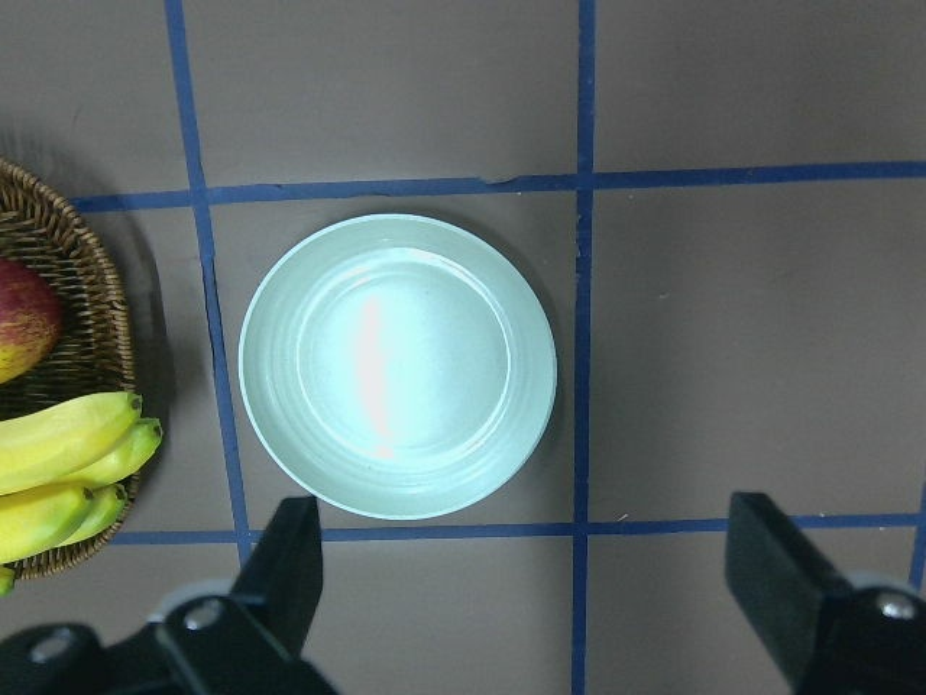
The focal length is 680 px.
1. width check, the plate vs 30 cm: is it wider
no
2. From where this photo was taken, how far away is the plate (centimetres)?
43.7
